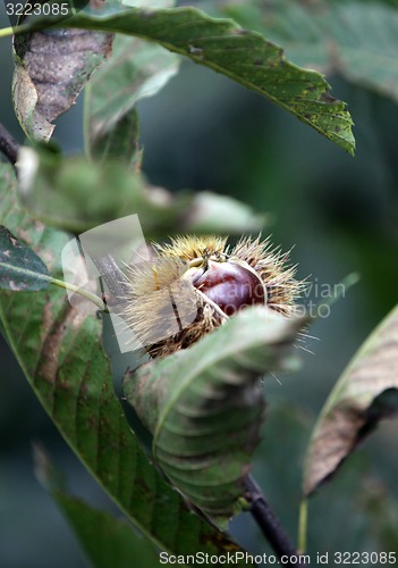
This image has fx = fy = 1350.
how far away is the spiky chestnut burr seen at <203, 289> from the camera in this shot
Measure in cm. Approx. 44.6cm.
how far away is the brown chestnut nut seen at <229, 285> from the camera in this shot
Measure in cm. Approx. 44.5cm.
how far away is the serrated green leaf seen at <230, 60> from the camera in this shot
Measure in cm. Approx. 42.2cm.
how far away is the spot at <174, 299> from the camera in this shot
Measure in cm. Approx. 44.9cm.
